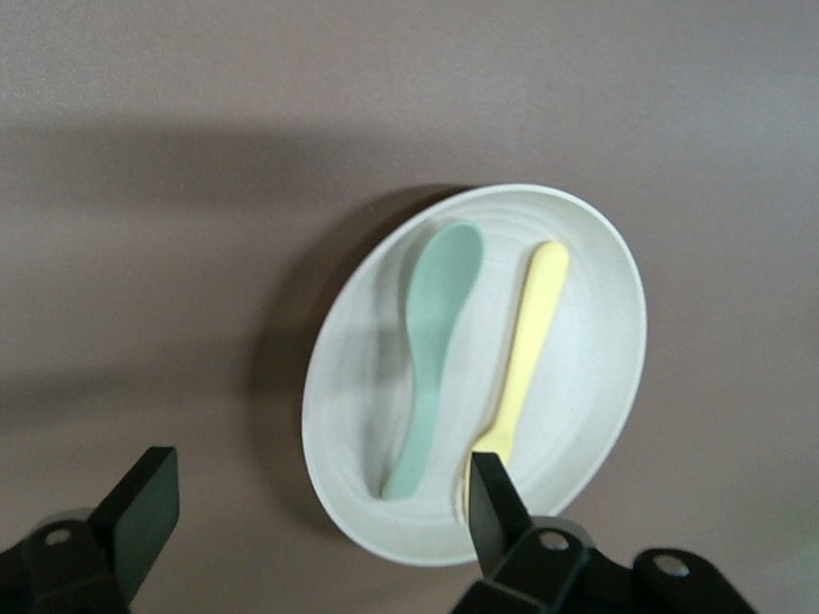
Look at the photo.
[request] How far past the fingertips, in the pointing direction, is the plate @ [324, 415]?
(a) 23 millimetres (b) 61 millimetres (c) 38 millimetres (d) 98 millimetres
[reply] d
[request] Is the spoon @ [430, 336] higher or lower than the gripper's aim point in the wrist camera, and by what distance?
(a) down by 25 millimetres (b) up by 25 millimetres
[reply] b
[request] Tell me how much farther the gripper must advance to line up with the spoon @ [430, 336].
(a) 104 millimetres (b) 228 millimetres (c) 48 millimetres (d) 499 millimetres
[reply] a
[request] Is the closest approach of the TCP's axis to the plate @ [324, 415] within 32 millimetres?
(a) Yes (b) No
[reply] a
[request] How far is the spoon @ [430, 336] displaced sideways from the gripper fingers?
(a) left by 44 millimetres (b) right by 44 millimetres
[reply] b
